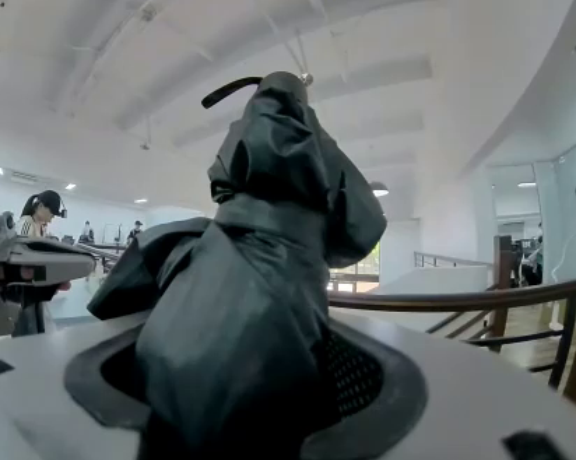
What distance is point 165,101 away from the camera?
254.3 cm

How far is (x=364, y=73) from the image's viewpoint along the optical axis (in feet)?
8.38

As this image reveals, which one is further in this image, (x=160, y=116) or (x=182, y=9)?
(x=160, y=116)

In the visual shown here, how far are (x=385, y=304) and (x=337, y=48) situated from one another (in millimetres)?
2779

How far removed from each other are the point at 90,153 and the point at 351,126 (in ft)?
19.43

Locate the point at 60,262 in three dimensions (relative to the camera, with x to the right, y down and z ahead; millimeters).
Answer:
(-251, 48, 158)

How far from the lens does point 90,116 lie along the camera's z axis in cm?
245.1

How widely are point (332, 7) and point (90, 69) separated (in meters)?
2.94

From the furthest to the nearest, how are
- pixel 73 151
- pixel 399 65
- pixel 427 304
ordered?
pixel 73 151 → pixel 399 65 → pixel 427 304

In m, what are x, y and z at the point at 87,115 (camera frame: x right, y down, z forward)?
(-3.560, -1.992, 2.379)

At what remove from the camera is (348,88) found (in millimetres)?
2806

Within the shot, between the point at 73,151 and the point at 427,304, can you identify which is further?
the point at 73,151

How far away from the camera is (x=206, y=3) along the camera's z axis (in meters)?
1.24

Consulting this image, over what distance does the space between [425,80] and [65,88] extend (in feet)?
17.62

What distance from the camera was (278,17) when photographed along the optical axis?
62.06 inches

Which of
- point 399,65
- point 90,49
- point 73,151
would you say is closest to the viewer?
point 90,49

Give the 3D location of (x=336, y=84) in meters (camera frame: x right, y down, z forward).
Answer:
(0.829, -2.196, 2.825)

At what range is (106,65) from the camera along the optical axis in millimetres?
1470

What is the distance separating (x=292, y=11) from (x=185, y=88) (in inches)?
70.88

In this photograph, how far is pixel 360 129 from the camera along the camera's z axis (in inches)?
158.47

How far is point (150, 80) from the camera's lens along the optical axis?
2131 mm

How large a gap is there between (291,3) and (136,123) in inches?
130.47

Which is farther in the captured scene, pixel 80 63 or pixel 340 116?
pixel 340 116
